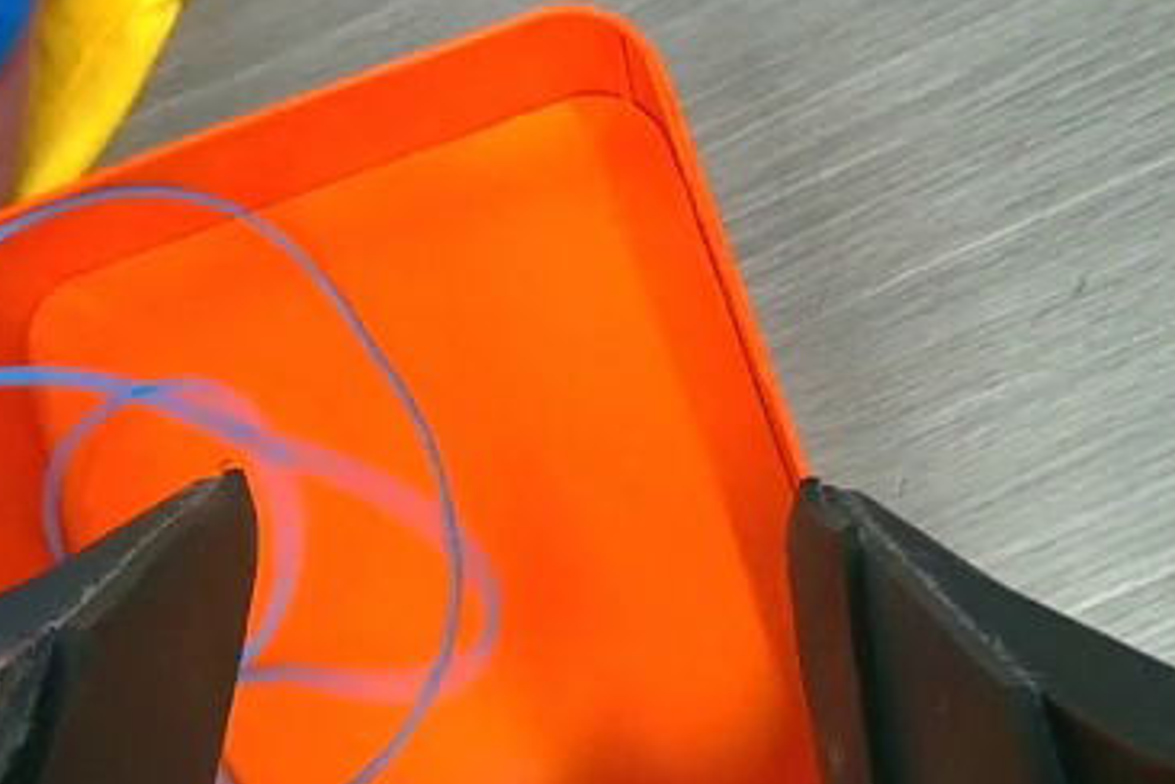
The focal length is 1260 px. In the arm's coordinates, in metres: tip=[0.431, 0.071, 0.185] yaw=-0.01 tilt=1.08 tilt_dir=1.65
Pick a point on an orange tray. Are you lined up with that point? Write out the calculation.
Orange tray: pixel (502, 197)
Going straight down, the gripper lands at: (646, 579)
Error right in the image ≈ -0.036 m
Error up in the image ≈ 0.098 m
Image right, in the arm's axes = (cos(yaw), sin(yaw)) = (cos(-0.01), sin(-0.01)) = (1.000, -0.010)
Image up, in the arm's axes = (-sin(yaw), cos(yaw)) = (0.010, 1.000)
Move = error right × image right + error up × image up = -0.036 × (1.000, -0.010) + 0.098 × (0.010, 1.000) = (-0.035, 0.098) m
Goal = tip + move = (0.431, 0.071) + (-0.035, 0.098) = (0.396, 0.169) m
Distance to move = √((-0.035)² + 0.098²) = 0.104 m
Lined up (within 0.02 m)? 0.104 ≥ 0.02, so no
